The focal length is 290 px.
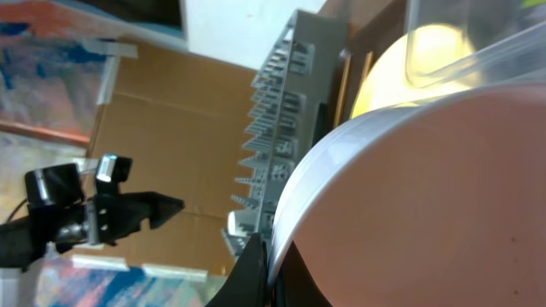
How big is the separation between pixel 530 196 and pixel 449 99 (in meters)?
0.078

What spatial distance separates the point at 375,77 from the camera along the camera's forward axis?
0.358 m

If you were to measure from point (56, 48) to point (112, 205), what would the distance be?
3.063 ft

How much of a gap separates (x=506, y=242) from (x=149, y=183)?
3.486 ft

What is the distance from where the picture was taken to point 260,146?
843 millimetres

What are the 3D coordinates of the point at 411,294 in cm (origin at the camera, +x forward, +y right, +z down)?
(13.2, 6.4, 6.5)

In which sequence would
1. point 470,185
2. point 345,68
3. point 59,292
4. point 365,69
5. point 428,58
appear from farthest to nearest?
1. point 59,292
2. point 345,68
3. point 365,69
4. point 428,58
5. point 470,185

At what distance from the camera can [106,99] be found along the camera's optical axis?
1020 millimetres

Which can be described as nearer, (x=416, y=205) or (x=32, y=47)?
(x=416, y=205)

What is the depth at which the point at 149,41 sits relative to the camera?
107.4cm

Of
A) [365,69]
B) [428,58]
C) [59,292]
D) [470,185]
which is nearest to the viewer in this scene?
[470,185]

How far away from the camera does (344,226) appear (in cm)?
12.4

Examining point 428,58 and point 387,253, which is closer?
point 387,253

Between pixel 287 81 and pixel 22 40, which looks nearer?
pixel 287 81

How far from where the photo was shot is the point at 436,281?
5.16 inches

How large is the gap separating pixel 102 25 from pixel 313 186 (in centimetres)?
125.1

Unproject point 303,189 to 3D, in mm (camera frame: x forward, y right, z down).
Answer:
(87, 9, 11)

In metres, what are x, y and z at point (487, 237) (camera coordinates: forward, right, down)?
(0.124, 0.093, 0.037)

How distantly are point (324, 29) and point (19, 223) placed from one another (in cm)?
58.1

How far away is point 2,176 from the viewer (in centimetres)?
92.6

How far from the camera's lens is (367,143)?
71 mm

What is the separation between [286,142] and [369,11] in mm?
250

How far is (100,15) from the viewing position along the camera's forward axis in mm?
1037
